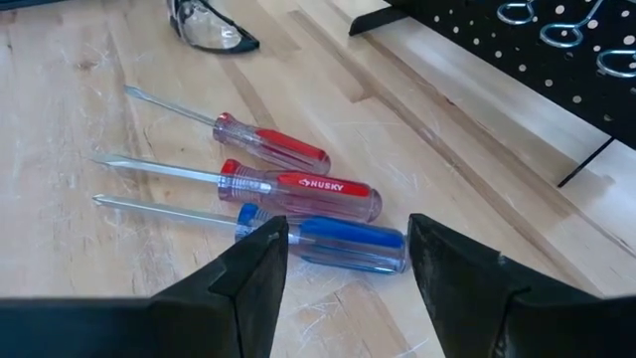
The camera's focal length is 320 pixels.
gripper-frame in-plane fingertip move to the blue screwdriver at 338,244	Right: 0.2 centimeters; down: 4.7 centimeters.
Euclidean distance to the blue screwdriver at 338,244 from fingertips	8.1 centimeters.
